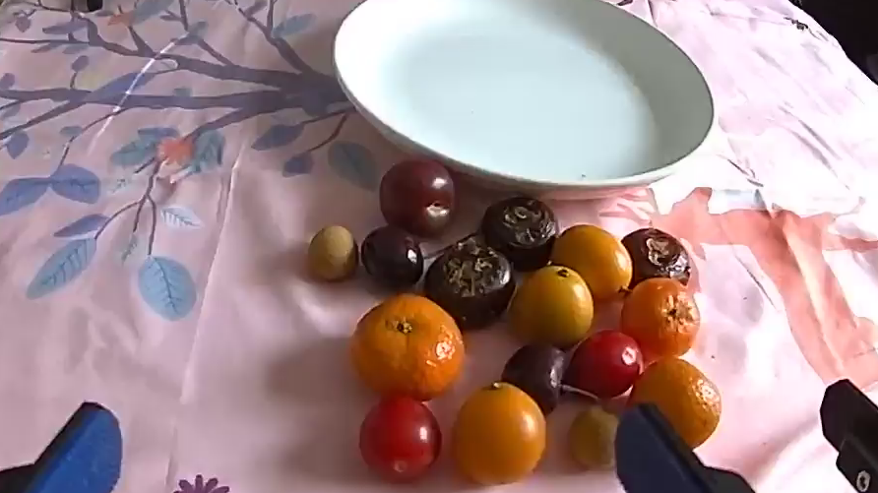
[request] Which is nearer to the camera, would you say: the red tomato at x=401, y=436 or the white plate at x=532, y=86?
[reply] The red tomato, it seems.
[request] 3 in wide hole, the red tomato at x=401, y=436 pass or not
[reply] Yep.
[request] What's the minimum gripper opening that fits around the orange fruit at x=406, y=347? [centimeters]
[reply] Maybe 4.4 cm.
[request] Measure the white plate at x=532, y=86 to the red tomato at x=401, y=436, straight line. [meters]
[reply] approx 0.272 m
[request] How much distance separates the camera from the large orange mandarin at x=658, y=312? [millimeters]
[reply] Roughly 241 mm from the viewpoint.
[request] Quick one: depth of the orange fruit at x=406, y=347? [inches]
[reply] Close to 9.0 in.
